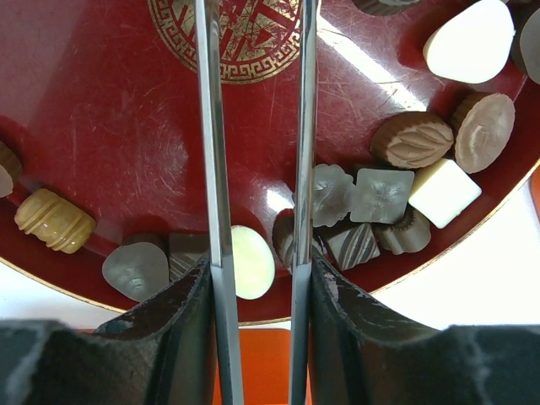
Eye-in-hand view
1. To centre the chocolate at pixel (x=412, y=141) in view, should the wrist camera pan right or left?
right
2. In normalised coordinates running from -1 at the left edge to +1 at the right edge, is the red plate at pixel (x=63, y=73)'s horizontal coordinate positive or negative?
negative
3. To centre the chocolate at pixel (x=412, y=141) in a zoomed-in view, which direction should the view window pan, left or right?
right
